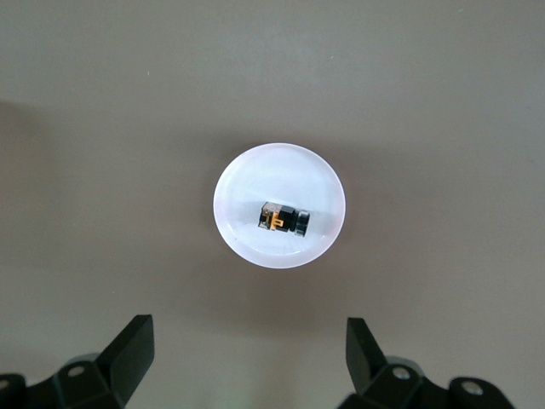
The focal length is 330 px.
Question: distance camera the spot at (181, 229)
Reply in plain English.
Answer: Approximately 498 mm.

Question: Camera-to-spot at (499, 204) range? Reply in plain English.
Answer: About 461 mm from the camera.

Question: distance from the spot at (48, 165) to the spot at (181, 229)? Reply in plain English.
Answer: Close to 214 mm.

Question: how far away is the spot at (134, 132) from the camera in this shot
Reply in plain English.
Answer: Approximately 456 mm.

